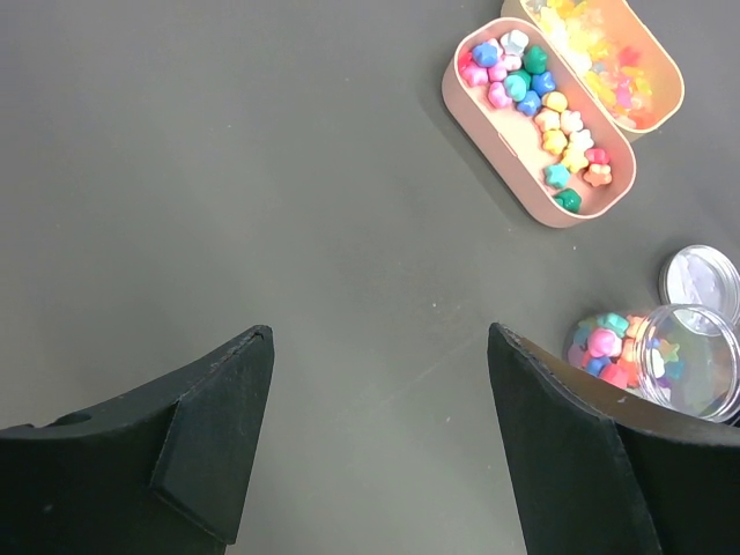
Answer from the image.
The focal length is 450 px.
right of the claw: the pink tray at 504,149? -> Yes
Measured only along the gripper's pointing direction, how far away from the fingertips is the jar at 674,353? -> Looks like 3.8 inches.
In this picture, the jar at 674,353 is left of the gripper or right? -> I'd say right.
Determine whether the teal candy at 609,320 is within 20 inches of the end-effector fingertips. -> Yes
How far forward along the gripper's axis does the pink tray at 504,149 sit relative to the gripper's fingertips? -> 9.6 inches more.
